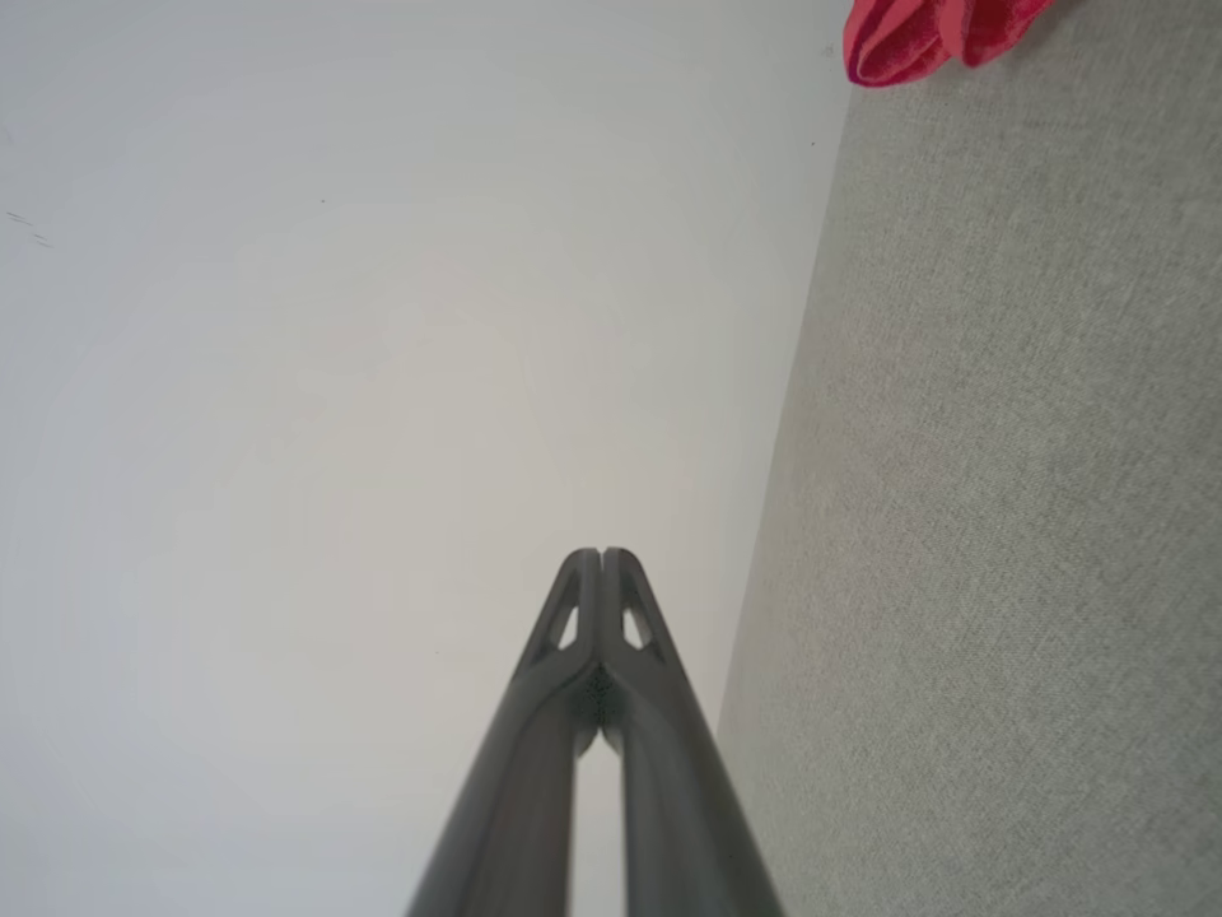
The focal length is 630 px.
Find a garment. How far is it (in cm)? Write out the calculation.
Position in the image: (905, 33)
Opposite edges: (843, 43), (1013, 43)
Apparent span = 1013 − 843 = 170 px
Real span ≈ 5.2 cm
Distance from the camera = focal length × real span ÷ apparent span = 630 × 5.2 ÷ 170 = 19.3 cm
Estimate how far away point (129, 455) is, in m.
0.612
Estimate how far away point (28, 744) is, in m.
0.769
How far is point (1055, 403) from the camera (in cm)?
16.4
